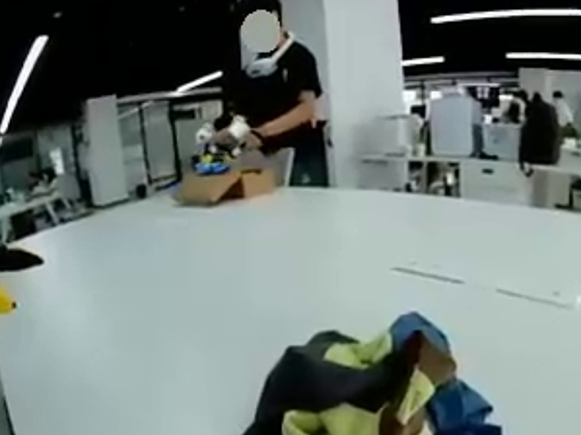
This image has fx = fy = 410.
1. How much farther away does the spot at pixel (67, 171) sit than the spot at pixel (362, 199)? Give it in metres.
4.1 metres.
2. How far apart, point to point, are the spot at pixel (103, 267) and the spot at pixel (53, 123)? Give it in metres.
5.5 metres.
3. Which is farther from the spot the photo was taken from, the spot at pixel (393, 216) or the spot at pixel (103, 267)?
The spot at pixel (393, 216).
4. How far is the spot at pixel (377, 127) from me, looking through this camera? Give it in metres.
2.8 metres.
